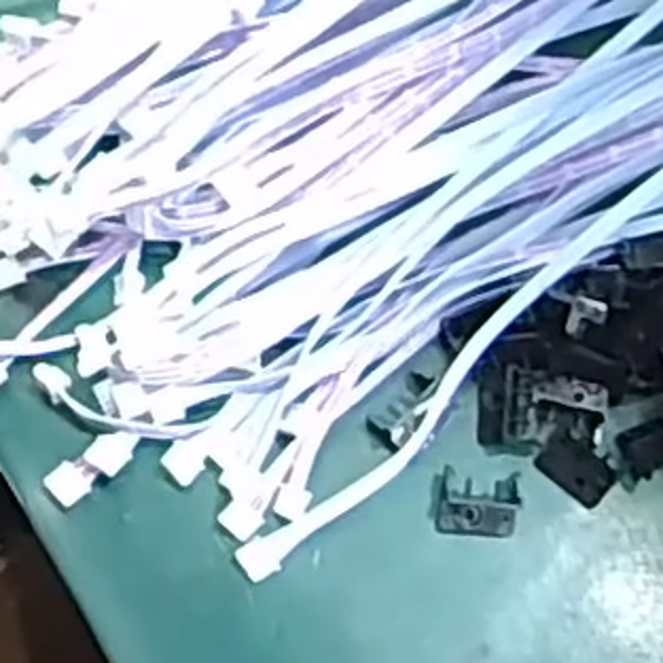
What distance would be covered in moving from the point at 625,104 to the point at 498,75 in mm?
43

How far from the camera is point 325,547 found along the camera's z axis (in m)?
0.395

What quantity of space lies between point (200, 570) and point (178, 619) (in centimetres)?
1.6

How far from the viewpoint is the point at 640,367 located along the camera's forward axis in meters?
0.408

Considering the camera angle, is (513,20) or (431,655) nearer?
(431,655)

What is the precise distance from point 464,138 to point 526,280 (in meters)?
0.052

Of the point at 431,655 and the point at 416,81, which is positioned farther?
the point at 416,81

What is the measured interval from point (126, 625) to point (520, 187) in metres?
0.188

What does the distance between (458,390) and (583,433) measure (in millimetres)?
42

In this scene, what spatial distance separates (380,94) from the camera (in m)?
0.424

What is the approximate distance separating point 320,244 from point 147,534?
4.20 inches

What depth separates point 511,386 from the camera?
1.344 ft

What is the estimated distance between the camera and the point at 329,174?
41.4cm

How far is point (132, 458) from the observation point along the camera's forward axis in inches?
15.72

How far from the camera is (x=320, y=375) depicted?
403 millimetres

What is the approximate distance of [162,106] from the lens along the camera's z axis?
1.369 feet

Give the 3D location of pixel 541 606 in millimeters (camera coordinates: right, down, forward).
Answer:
(66, 86, 394)

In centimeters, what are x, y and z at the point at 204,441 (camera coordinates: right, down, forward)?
(-4.0, 3.5, 40.2)

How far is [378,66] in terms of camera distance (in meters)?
0.422

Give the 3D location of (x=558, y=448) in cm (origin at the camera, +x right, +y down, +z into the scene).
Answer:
(7.2, 3.7, 40.6)
